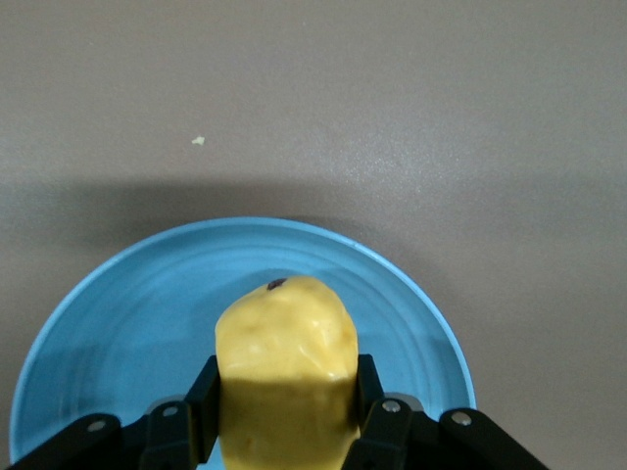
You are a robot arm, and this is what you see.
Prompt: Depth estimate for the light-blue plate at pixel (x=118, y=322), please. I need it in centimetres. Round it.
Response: It's about 17 centimetres away.

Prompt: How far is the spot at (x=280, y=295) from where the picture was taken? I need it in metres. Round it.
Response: Depth: 0.14 metres.

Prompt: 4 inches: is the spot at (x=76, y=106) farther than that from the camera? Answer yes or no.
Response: yes

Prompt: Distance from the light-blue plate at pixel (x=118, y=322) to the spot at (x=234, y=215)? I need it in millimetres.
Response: That's roughly 71 millimetres.

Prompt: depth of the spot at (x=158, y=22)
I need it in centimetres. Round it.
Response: Roughly 16 centimetres.

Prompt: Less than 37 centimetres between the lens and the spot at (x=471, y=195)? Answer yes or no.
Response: yes

